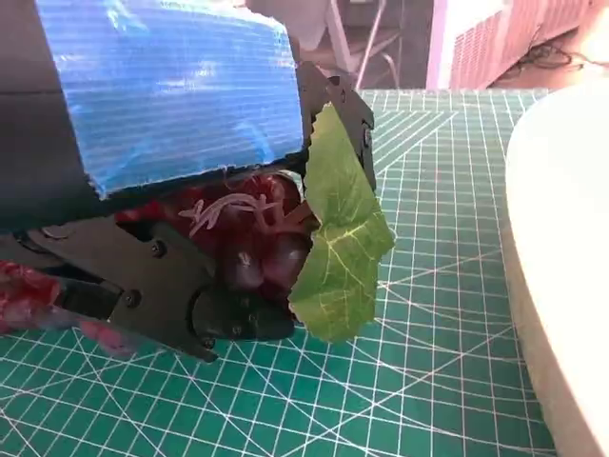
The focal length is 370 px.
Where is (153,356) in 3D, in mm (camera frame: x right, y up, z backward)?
(-59, -49, -146)

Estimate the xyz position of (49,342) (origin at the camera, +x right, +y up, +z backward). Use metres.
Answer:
(-0.107, -0.047, -0.156)

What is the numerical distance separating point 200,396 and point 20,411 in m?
0.067

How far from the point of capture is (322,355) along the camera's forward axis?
138mm

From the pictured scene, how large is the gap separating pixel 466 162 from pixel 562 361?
177mm

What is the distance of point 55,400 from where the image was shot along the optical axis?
5.37 inches

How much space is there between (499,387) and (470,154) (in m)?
0.154

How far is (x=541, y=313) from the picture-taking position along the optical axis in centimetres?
7.8

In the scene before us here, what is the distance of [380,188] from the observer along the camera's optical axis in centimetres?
21.6

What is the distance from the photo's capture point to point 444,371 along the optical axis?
129mm

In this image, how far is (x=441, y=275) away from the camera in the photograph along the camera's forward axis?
6.36 inches

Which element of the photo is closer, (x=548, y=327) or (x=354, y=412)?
(x=548, y=327)

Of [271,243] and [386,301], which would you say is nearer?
[271,243]

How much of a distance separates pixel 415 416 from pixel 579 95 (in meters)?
0.140

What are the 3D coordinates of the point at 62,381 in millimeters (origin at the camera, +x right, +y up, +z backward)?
(-93, -58, -142)

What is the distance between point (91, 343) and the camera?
15.4cm

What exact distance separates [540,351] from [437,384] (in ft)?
0.171

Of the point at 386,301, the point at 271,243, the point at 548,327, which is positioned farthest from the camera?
the point at 386,301

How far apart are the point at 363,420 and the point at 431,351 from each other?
0.116 feet

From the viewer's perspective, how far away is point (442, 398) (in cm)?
12.2

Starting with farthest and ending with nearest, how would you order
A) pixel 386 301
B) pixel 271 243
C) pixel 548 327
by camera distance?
pixel 386 301 → pixel 271 243 → pixel 548 327

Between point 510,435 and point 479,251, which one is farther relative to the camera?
point 479,251

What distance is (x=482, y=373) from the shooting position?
0.416 feet
